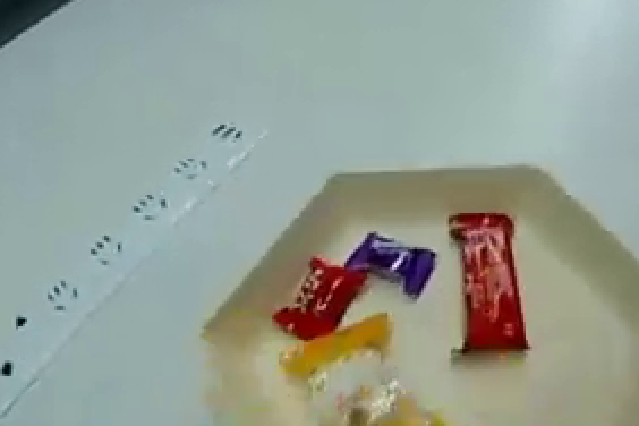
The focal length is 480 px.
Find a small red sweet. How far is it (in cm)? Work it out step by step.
Location: (316, 311)
Opposite edges: (294, 336), (340, 269)
Size in the image = √((340 − 294)² + (336 − 269)²) = 81 px
Actual size ≈ 3.9 cm
Distance from the camera = focal length × actual size ÷ size in the image = 480 × 3.9 ÷ 81 = 23.1 cm
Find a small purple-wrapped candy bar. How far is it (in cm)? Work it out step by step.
Location: (381, 254)
Opposite edges: (359, 244), (429, 277)
Size in the image = √((429 − 359)² + (277 − 244)²) = 77 px
Actual size ≈ 4.0 cm
Distance from the camera = focal length × actual size ÷ size in the image = 480 × 4.0 ÷ 77 = 24.9 cm
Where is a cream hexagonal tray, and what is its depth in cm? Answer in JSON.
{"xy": [572, 411], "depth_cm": 17.7}
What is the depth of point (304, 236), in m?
0.238
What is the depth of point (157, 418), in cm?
20.8
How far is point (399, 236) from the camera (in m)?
0.250
